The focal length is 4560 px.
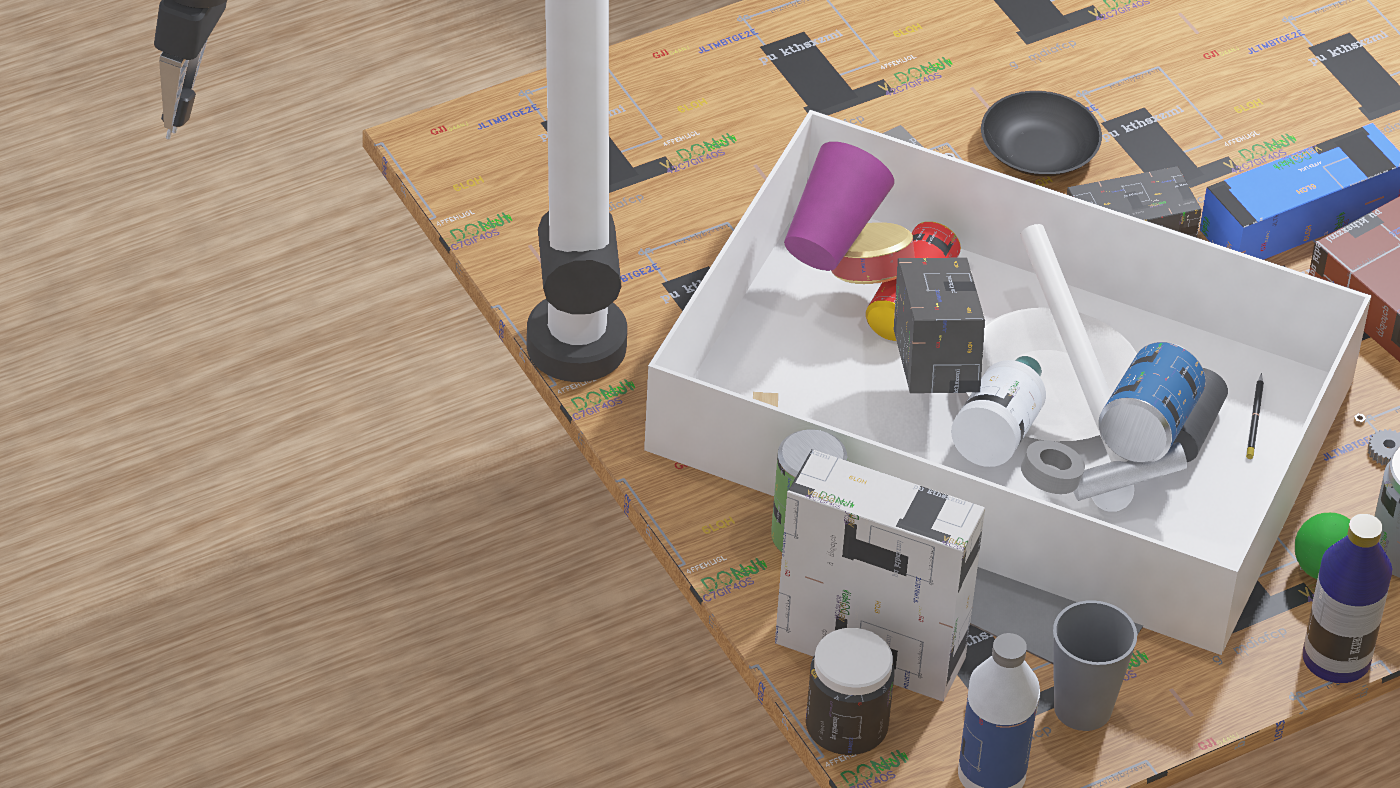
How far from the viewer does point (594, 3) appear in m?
4.189

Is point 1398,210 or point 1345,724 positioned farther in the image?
point 1345,724

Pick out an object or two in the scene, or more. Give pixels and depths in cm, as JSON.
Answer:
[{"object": "cup", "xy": [836, 204], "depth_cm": 449.3}]

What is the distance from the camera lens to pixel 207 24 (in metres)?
4.165

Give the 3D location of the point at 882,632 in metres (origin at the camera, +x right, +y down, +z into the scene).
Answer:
(0.169, 0.221, 4.229)

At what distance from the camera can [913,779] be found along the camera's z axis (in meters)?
4.198

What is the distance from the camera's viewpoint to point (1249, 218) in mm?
4635

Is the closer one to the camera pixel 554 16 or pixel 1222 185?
pixel 554 16

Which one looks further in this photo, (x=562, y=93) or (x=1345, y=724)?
(x=1345, y=724)

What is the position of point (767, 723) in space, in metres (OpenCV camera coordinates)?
(0.078, 0.380, 5.257)

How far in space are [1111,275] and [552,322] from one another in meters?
0.573

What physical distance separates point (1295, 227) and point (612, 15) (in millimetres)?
1618

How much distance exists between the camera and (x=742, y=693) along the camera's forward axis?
17.343ft

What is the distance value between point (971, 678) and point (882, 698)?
95 millimetres

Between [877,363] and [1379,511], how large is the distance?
0.530 metres

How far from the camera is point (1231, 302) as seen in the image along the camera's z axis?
179.70 inches

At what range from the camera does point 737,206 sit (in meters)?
4.706

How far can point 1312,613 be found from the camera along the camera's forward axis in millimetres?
4270
